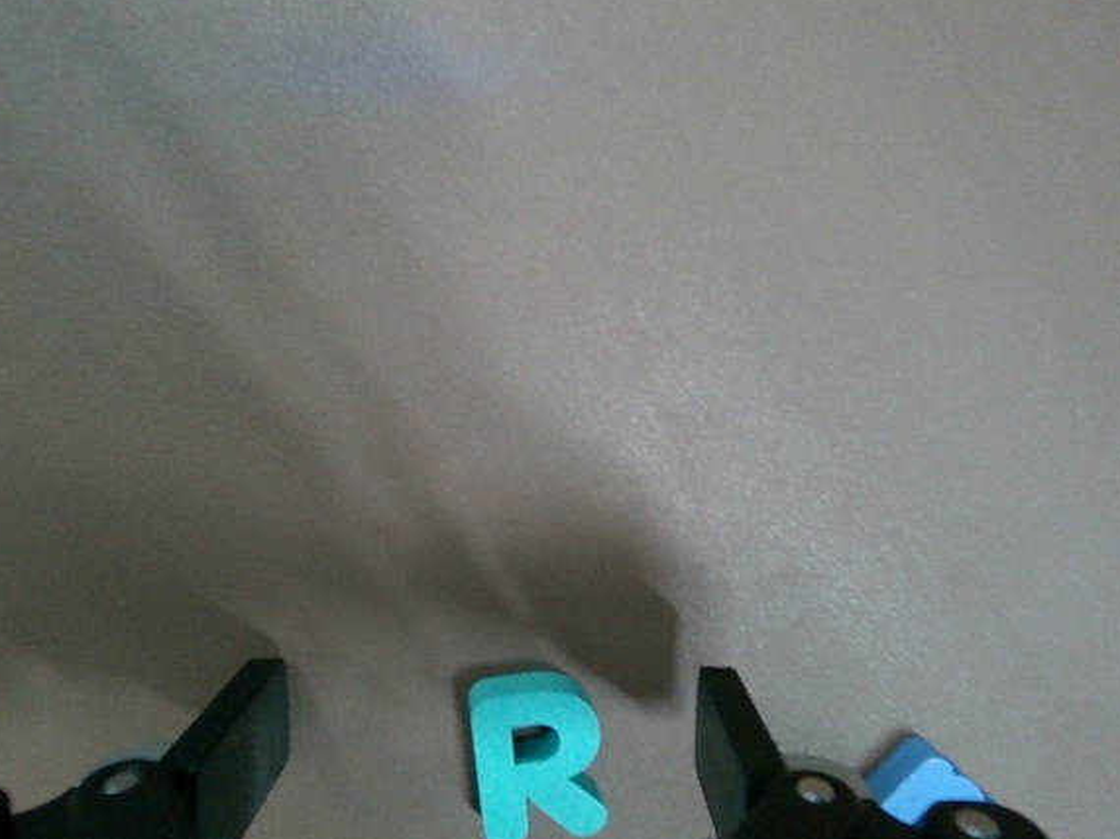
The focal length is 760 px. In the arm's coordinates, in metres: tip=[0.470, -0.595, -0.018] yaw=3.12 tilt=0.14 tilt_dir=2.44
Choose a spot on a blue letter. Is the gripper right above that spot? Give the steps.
Blue letter: at (537, 767)
Going straight down, the gripper lands at: (492, 709)
Offset right in the image ≈ 0.008 m
Offset up in the image ≈ -0.004 m
Image right, in the arm's axes = (cos(yaw), sin(yaw)) = (cos(3.12), sin(3.12)) = (-1.000, 0.022)
Image up, in the arm's axes = (-sin(yaw), cos(yaw)) = (-0.022, -1.000)
Move = offset right × image right + offset up × image up = 0.008 × (-1.000, 0.022) + (-0.004) × (-0.022, -1.000) = (-0.008, 0.004) m
New position = tip + move = (0.470, -0.595) + (-0.008, 0.004) = (0.462, -0.591) m
Length of the move = √((-0.008)² + 0.004²) = 0.009 m
Lined up (within 0.02 m)? 0.009 < 0.02, so yes
